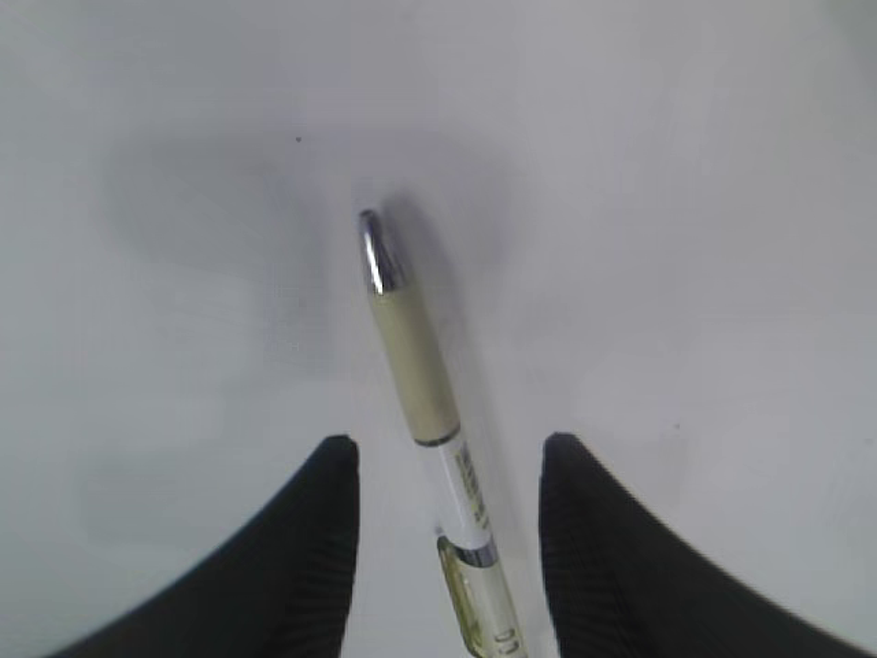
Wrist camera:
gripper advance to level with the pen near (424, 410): 0.03 m
